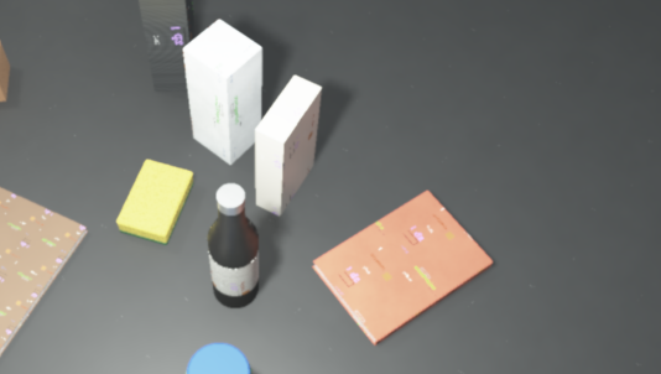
* **camera depth of the sponge @ (155, 202):** 1.070 m
* **the spot at pixel (214, 315) distance from lens:** 1.020 m
* **closer to camera (the book @ (401, 266) vs the spot at pixel (212, 358)):** the spot at pixel (212, 358)
* **the spot at pixel (339, 97) distance to camera:** 1.227 m
